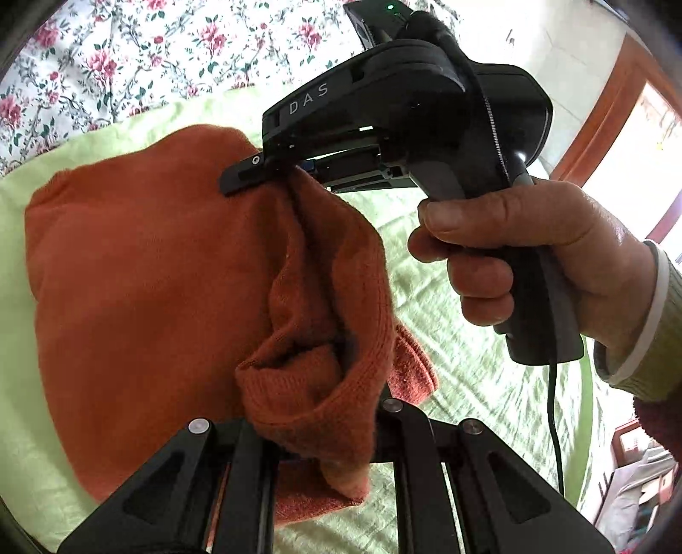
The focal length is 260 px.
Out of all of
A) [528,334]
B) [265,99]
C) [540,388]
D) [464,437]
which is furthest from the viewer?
[265,99]

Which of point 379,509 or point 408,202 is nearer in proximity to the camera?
point 379,509

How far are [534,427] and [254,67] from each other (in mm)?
529

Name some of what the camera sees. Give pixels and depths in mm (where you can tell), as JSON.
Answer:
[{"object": "pale green sheet", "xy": [469, 341], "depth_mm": 194}, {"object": "orange knit garment", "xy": [149, 298]}]

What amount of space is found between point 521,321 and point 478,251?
3.6 centimetres

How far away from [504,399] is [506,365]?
0.108 feet

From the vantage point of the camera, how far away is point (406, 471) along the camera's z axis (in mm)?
51

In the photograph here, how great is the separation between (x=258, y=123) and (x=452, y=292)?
286 mm

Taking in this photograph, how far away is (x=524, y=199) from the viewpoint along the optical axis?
0.068 m

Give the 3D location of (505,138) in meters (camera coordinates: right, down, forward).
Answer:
(0.066, -0.058, 0.075)

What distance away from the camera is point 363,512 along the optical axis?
114 millimetres

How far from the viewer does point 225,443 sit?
0.066m

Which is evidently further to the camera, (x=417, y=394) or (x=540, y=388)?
(x=540, y=388)

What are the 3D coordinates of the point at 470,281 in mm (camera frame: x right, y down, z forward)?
(51, -2, 91)

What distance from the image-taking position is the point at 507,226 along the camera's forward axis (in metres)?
0.074

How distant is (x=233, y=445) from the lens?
0.217ft

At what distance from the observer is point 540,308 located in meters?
0.084

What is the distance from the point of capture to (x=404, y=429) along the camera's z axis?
0.066 meters
